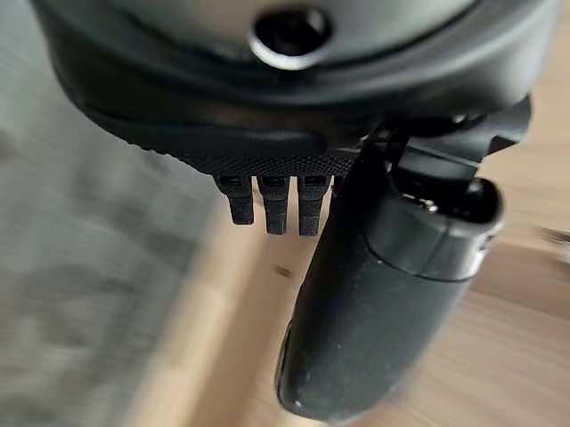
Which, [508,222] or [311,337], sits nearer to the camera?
[311,337]

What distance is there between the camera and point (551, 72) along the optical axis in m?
0.178

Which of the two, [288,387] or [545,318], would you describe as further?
[545,318]

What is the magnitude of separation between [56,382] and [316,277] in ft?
2.766

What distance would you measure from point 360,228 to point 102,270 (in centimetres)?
74.7

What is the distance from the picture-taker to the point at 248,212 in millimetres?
168

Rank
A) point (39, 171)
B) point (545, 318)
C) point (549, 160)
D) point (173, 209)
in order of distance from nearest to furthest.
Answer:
point (549, 160)
point (545, 318)
point (39, 171)
point (173, 209)

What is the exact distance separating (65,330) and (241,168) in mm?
757

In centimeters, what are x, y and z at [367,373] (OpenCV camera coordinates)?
(1.9, 4.1, 7.4)

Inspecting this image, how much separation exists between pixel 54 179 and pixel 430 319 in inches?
27.74

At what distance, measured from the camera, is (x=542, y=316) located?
0.874 feet

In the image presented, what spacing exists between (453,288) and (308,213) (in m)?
0.111

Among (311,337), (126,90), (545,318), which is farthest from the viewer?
(545,318)

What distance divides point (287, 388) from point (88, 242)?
0.691 meters

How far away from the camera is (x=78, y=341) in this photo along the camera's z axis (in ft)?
2.047

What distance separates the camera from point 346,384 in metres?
0.077

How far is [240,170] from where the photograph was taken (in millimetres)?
97

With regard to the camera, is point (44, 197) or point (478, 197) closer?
point (478, 197)

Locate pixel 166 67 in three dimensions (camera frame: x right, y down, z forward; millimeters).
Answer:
(-23, -27, 47)

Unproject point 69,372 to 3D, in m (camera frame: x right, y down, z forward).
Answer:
(-0.534, 0.344, 0.622)

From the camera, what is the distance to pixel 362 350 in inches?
2.79

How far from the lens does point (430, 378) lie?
11.97 inches

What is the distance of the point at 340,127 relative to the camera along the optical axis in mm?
59
